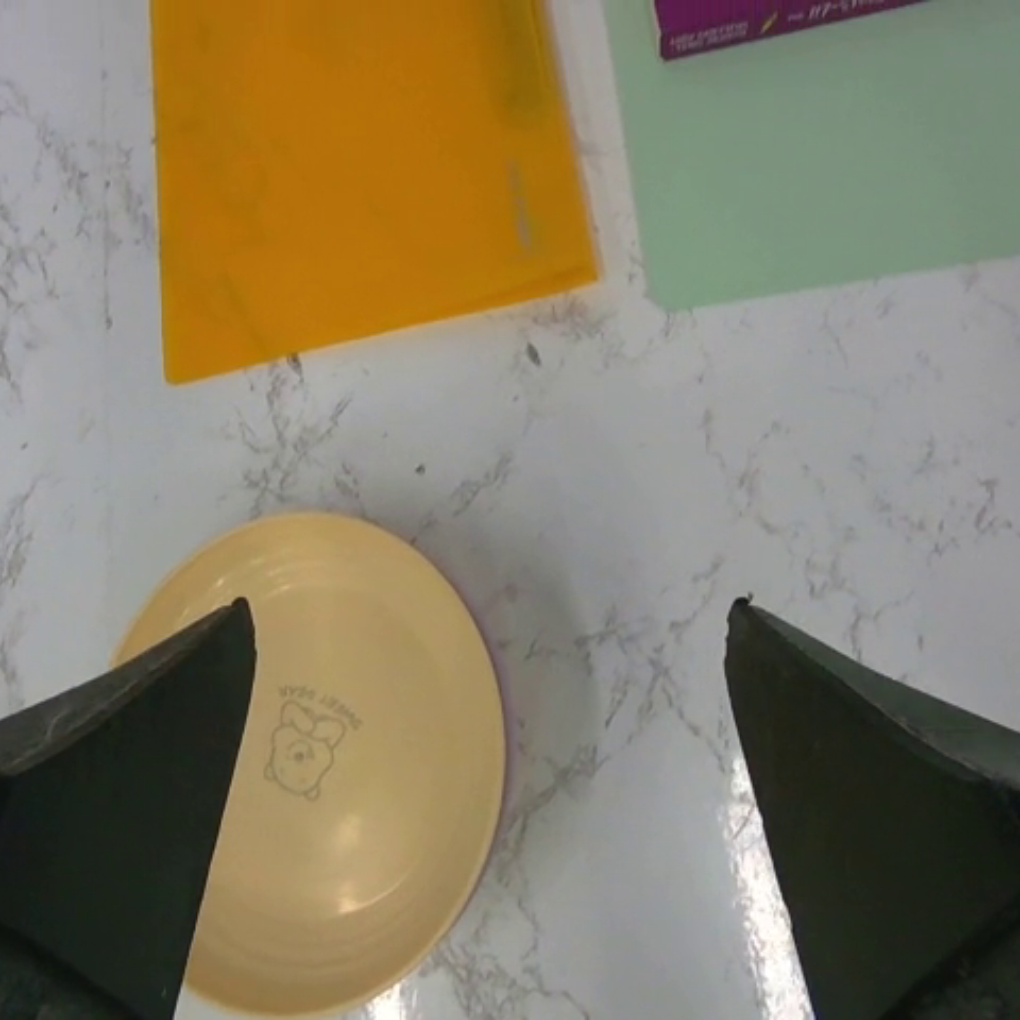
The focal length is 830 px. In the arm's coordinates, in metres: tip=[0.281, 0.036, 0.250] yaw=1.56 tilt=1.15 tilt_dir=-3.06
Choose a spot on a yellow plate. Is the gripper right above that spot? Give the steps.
Yellow plate: pixel (358, 829)
Where the gripper would land: (600, 700)
Gap right in the picture ≈ -0.109 m
Gap up in the picture ≈ -0.054 m
Picture right, in the arm's axes = (cos(yaw), sin(yaw)) = (cos(1.56), sin(1.56)) = (0.011, 1.000)
Picture up, in the arm's axes = (-sin(yaw), cos(yaw)) = (-1.000, 0.011)
Move = gap right · picture right + gap up · picture up = -0.109 · (0.011, 1.000) + (-0.054) · (-1.000, 0.011) = (0.053, -0.110) m
Target = tip + move = (0.281, 0.036) + (0.053, -0.110) = (0.334, -0.074) m
Distance to move = √(0.053² + (-0.110)²) = 0.122 m
Lined up (within 0.02 m)? 0.122 ≥ 0.02, so no
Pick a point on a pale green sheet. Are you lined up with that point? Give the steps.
Pale green sheet: pixel (919, 137)
Where the gripper would land: (600, 700)
Gap right in the picture ≈ 0.169 m
Gap up in the picture ≈ 0.267 m
Picture right, in the arm's axes = (cos(yaw), sin(yaw)) = (cos(1.56), sin(1.56)) = (0.011, 1.000)
Picture up, in the arm's axes = (-sin(yaw), cos(yaw)) = (-1.000, 0.011)
Move = gap right · picture right + gap up · picture up = 0.169 · (0.011, 1.000) + 0.267 · (-1.000, 0.011) = (-0.265, 0.172) m
Target = tip + move = (0.281, 0.036) + (-0.265, 0.172) = (0.016, 0.208) m
Distance to move = √((-0.265)² + 0.172²) = 0.316 m
Lined up (within 0.02 m)? 0.316 ≥ 0.02, so no
